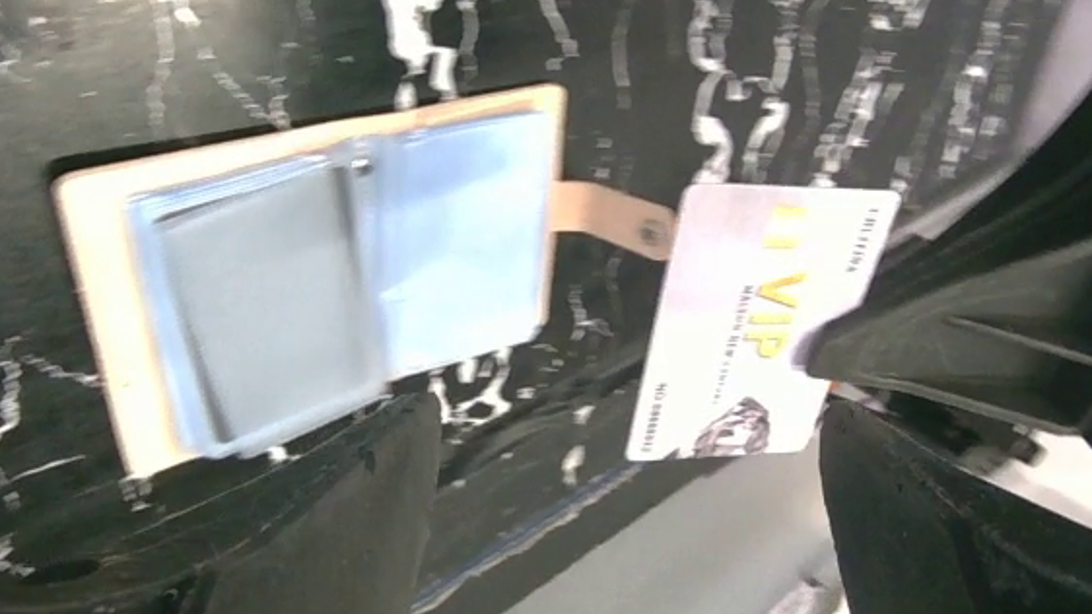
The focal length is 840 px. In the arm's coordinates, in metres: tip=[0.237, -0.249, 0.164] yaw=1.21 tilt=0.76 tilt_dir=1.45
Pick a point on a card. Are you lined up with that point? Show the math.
Card: at (776, 253)
Spot straight below the gripper: (262, 113)
Gap right in the image ≈ 0.063 m
Gap up in the image ≈ -0.007 m
Image right, in the arm's axes = (cos(yaw), sin(yaw)) = (cos(1.21), sin(1.21)) = (0.353, 0.936)
Image up, in the arm's axes = (-sin(yaw), cos(yaw)) = (-0.936, 0.353)
Move = gap right × image right + gap up × image up = 0.063 × (0.353, 0.936) + (-0.007) × (-0.936, 0.353) = (0.029, 0.056) m
Target = tip + move = (0.237, -0.249) + (0.029, 0.056) = (0.266, -0.193) m
Distance to move = √(0.029² + 0.056²) = 0.063 m
Lined up (within 0.02 m)? 0.063 ≥ 0.02, so no
